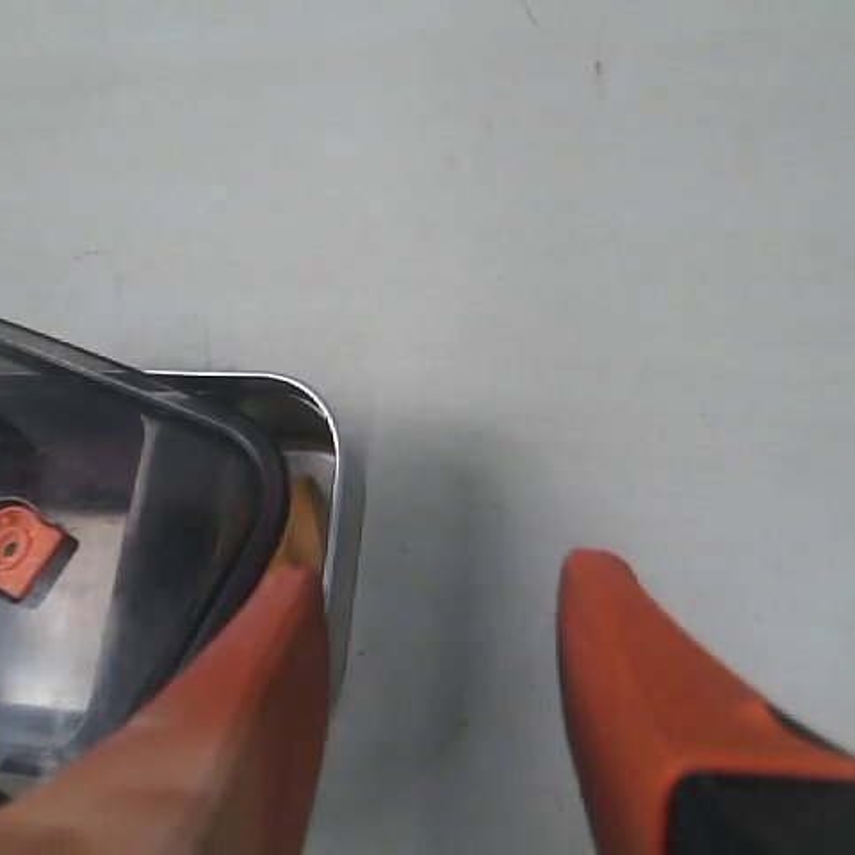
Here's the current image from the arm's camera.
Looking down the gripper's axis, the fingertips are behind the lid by 19.0 cm.
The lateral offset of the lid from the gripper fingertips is 13.3 cm to the left.
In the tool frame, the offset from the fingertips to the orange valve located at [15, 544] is 15.7 cm to the left, 9.5 cm down and 19.0 cm forward.
